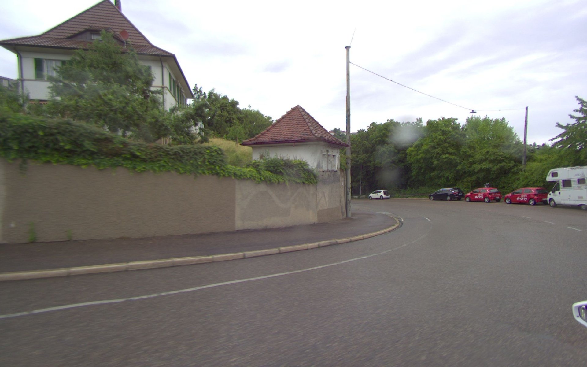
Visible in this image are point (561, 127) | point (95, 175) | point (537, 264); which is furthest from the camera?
point (561, 127)

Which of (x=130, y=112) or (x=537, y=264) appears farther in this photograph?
(x=130, y=112)

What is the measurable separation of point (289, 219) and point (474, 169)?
115 feet

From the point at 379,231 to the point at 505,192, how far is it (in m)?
23.5

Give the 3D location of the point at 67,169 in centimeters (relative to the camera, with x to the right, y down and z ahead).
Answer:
(-533, -37, 702)

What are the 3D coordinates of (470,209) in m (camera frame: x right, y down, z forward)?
(13.48, 1.80, 23.20)

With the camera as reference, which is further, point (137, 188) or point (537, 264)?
point (137, 188)

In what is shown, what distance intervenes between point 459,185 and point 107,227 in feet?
136

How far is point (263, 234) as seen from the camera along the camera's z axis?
9.40 metres

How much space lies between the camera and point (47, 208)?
679 centimetres

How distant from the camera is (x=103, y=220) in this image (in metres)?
7.46

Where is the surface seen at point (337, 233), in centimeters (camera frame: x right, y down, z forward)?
(150, 163, 1069)

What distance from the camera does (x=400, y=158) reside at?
1950 inches

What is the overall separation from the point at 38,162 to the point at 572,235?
15.9m

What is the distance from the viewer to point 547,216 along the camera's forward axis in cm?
1712

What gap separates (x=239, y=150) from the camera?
19.3 meters

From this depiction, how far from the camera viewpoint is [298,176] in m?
12.9

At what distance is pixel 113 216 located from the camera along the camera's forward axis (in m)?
7.59

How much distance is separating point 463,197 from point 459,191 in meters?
2.41

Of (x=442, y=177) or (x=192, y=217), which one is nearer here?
(x=192, y=217)

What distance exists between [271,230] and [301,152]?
16.3 feet

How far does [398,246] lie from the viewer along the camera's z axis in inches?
348

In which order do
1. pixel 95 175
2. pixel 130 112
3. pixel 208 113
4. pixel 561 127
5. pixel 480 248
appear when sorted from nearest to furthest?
pixel 95 175 → pixel 480 248 → pixel 130 112 → pixel 208 113 → pixel 561 127
